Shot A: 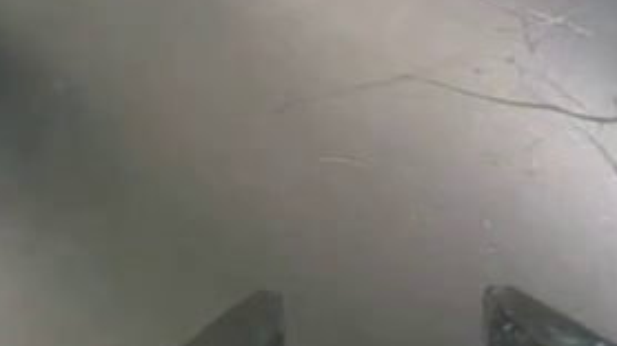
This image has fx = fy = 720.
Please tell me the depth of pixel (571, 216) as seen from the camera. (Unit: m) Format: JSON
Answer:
{"value_m": 0.181}
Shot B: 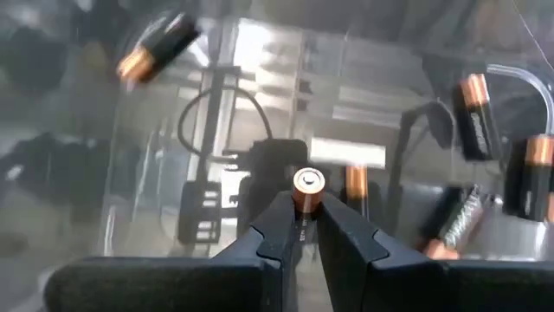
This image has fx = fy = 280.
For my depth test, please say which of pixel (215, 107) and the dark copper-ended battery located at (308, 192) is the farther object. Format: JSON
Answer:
{"value": "pixel (215, 107)"}
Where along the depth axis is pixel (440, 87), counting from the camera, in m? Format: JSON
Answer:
{"value_m": 0.139}
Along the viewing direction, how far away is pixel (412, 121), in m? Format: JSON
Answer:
{"value_m": 0.138}
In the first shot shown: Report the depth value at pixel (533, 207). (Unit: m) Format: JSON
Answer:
{"value_m": 0.185}
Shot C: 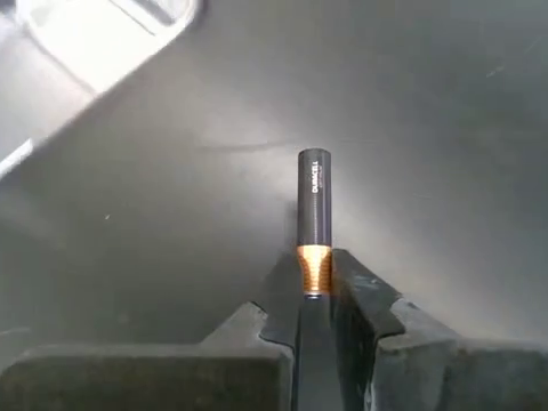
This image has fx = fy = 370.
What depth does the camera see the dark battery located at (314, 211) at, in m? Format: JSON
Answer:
{"value_m": 0.098}
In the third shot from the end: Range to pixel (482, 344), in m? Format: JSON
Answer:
{"value_m": 0.178}
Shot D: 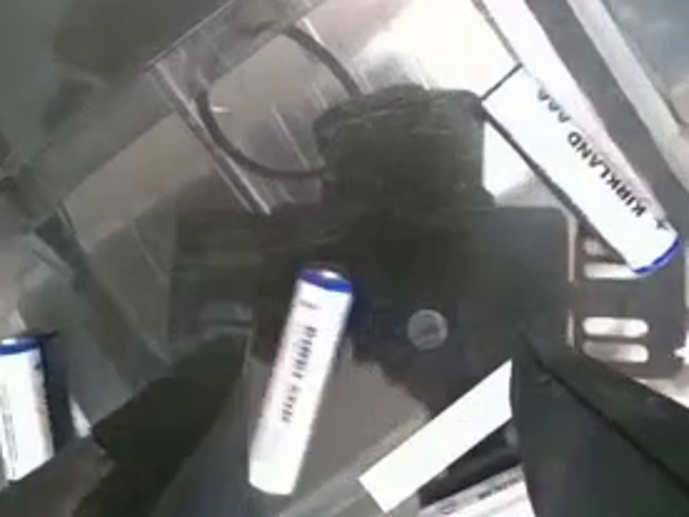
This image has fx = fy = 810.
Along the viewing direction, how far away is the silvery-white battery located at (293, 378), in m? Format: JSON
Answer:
{"value_m": 0.163}
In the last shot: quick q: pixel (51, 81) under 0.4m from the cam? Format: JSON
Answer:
{"value": true}
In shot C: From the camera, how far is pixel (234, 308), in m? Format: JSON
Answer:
{"value_m": 0.136}
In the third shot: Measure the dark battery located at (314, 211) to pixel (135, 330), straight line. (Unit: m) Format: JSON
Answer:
{"value_m": 0.084}
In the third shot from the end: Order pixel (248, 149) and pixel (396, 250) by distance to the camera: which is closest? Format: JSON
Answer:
{"value": "pixel (396, 250)"}
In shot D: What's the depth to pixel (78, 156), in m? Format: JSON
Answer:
{"value_m": 0.162}
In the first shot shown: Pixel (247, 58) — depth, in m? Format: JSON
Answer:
{"value_m": 0.229}
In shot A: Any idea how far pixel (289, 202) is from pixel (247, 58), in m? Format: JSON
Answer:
{"value_m": 0.051}
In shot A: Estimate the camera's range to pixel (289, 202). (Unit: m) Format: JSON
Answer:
{"value_m": 0.209}
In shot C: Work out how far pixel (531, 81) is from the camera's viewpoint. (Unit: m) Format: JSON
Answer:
{"value_m": 0.158}
